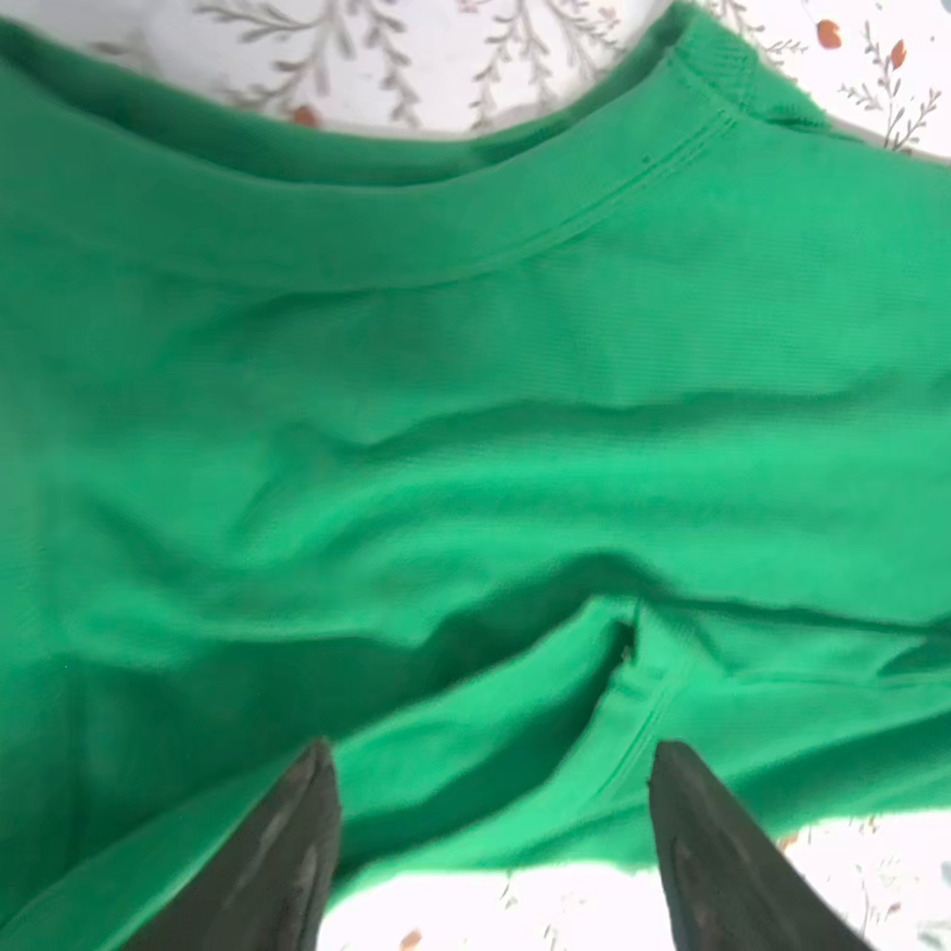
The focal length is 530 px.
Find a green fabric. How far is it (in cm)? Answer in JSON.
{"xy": [650, 418], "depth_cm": 16.8}
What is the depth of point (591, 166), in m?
0.15
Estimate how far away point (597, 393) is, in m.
0.16
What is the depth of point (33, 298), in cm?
12.6
